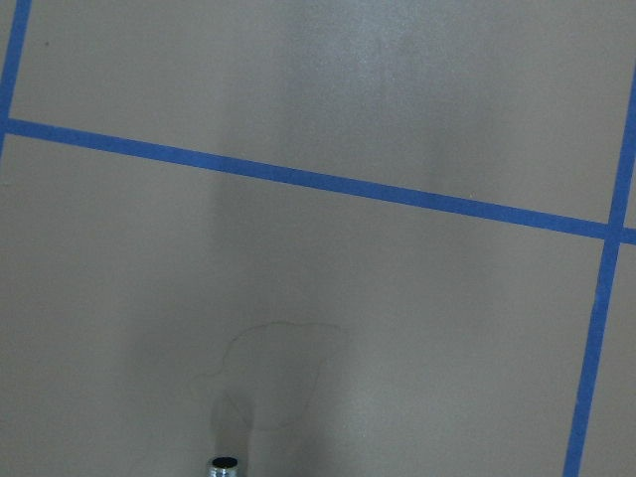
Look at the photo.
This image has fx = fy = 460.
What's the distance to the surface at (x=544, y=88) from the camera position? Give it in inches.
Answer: About 11.5 in
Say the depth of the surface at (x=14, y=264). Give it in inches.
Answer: About 11.7 in
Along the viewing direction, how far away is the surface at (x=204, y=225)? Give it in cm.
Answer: About 29.6 cm
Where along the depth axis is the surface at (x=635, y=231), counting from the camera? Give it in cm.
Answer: About 29.2 cm
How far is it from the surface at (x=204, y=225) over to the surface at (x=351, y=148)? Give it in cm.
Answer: About 10.7 cm
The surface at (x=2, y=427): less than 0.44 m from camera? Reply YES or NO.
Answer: YES
